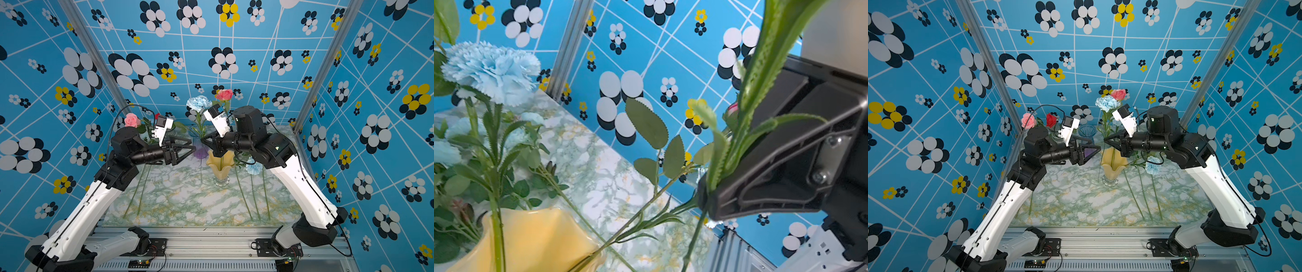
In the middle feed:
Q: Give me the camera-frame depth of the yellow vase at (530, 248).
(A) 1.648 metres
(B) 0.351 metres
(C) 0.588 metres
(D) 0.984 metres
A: (B)
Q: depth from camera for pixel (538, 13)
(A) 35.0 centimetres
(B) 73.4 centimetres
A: (B)
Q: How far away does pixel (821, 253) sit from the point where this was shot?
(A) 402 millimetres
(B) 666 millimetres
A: (A)
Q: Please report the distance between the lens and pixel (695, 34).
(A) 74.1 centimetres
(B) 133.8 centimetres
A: (A)
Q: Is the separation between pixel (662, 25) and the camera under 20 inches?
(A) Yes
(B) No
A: (B)
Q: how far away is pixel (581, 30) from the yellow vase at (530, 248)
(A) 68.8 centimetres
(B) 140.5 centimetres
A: (A)
